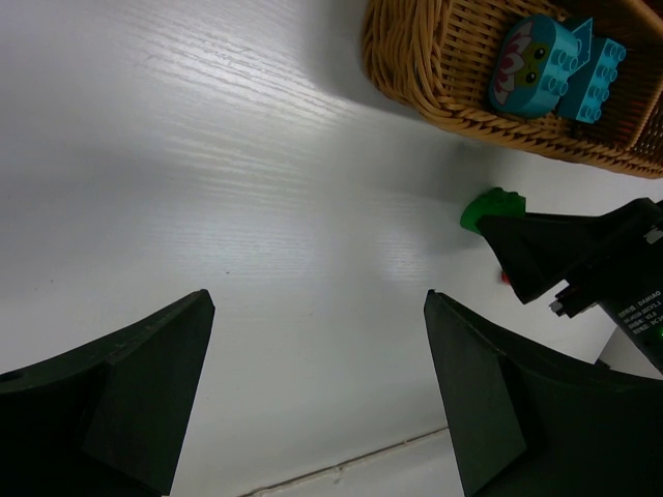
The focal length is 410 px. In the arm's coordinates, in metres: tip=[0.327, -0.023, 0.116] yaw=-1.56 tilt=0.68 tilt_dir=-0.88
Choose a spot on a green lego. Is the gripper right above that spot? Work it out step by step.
Green lego: pixel (498, 202)
Where the gripper would land: (220, 208)
Gap right in the image ≈ 0.232 m
Gap up in the image ≈ -0.038 m
Image right, in the arm's axes = (cos(yaw), sin(yaw)) = (cos(-1.56), sin(-1.56)) = (0.011, -1.000)
Image up, in the arm's axes = (-sin(yaw), cos(yaw)) = (1.000, 0.011)
Move = gap right × image right + gap up × image up = 0.232 × (0.011, -1.000) + (-0.038) × (1.000, 0.011) = (-0.035, -0.232) m
New position = tip + move = (0.327, -0.023) + (-0.035, -0.232) = (0.292, -0.255) m
Distance to move = √((-0.035)² + (-0.232)²) = 0.235 m
Lined up (within 0.02 m)? 0.235 ≥ 0.02, so no
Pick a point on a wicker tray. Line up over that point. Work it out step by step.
Wicker tray: pixel (431, 51)
Where the gripper would land: (220, 208)
Gap right in the image ≈ 0.090 m
Gap up in the image ≈ 0.081 m
Image right, in the arm's axes = (cos(yaw), sin(yaw)) = (cos(-1.56), sin(-1.56)) = (0.011, -1.000)
Image up, in the arm's axes = (-sin(yaw), cos(yaw)) = (1.000, 0.011)
Move = gap right × image right + gap up × image up = 0.090 × (0.011, -1.000) + 0.081 × (1.000, 0.011) = (0.082, -0.089) m
New position = tip + move = (0.327, -0.023) + (0.082, -0.089) = (0.409, -0.112) m
Distance to move = √(0.082² + (-0.089)²) = 0.121 m
Lined up to begin with (within 0.02 m)? 0.121 ≥ 0.02, so no
